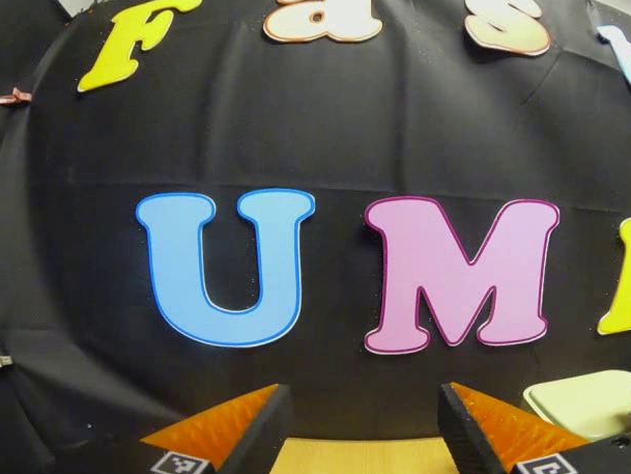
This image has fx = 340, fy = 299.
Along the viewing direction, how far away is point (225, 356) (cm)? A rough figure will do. 58
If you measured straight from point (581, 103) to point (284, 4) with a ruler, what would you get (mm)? 641
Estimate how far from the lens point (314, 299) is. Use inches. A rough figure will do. 22
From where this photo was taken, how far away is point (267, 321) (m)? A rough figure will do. 0.55
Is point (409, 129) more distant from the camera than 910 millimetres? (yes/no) no
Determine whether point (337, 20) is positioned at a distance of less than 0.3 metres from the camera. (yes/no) no
